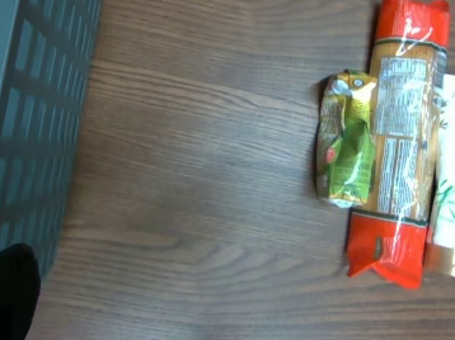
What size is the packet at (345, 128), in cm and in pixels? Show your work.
Real span ~ 12.8 cm
Edges: (344, 207), (347, 71)
Apparent span = sqrt((347 - 344)**2 + (207 - 71)**2) = 136 px
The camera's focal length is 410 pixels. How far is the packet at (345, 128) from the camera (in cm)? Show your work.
Distance = focal length * real span / apparent span = 410 * 12.8 / 136 = 38.6 cm
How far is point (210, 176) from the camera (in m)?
0.429
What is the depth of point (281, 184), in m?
0.436
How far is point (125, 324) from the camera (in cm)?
40.9
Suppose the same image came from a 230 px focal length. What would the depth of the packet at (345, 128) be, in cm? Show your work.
Distance = focal length * real span / apparent span = 230 * 12.8 / 136 = 21.6 cm
